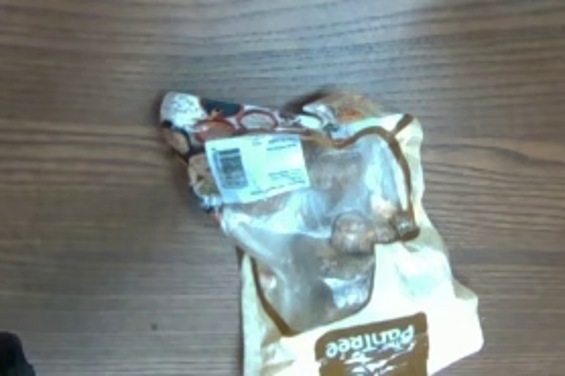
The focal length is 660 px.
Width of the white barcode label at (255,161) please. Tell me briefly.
Around 47 millimeters, I'd say.
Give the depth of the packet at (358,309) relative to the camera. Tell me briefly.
About 370 millimeters.
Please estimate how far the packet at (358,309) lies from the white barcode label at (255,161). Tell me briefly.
~102 millimeters
